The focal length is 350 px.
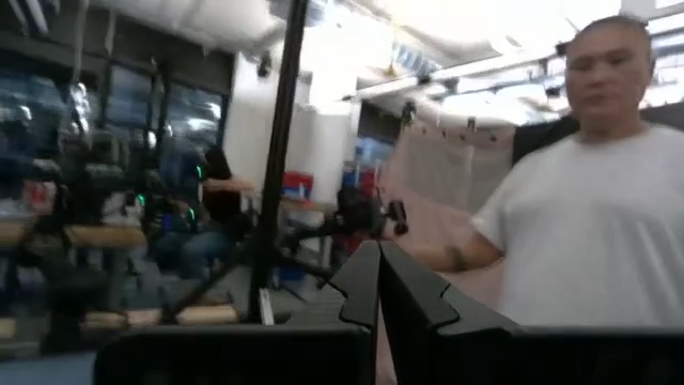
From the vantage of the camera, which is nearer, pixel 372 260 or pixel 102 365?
pixel 102 365

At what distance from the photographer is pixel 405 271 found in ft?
0.27

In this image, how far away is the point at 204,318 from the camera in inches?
32.65

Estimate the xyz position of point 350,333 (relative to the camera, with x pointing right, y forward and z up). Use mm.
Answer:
(1, 35, -14)

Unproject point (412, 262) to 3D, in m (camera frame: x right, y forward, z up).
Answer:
(0.017, 0.087, -0.017)

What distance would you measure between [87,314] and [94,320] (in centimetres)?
2.4

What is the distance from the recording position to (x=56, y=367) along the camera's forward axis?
1.933 ft

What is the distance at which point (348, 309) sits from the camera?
63 mm

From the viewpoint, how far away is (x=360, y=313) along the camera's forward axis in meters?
0.06

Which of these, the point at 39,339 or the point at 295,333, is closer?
the point at 295,333

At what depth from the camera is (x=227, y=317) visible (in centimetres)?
86.1

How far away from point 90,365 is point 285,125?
1.901 ft

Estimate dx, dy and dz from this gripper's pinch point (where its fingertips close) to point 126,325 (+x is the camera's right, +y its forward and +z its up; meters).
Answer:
(-0.469, 0.611, -0.253)

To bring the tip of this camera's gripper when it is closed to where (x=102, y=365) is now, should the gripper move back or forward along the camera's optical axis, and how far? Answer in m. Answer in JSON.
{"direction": "back", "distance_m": 0.074}

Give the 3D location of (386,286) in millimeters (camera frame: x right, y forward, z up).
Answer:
(11, 88, -23)

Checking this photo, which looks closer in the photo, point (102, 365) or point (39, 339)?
point (102, 365)

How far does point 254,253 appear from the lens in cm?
79.1

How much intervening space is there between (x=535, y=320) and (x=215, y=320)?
692 mm

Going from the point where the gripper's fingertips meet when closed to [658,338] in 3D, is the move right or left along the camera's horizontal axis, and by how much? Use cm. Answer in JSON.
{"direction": "right", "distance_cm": 2.2}

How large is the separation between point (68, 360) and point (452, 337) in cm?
80.9

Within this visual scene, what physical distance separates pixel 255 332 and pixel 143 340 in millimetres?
12

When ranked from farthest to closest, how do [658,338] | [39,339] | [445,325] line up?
[39,339] > [445,325] > [658,338]

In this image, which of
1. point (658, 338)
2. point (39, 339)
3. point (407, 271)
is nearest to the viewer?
point (658, 338)

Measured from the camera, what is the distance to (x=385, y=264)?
88 mm

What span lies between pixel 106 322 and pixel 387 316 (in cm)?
83.3

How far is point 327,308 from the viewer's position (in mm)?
64

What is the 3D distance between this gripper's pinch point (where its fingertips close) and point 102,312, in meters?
0.85
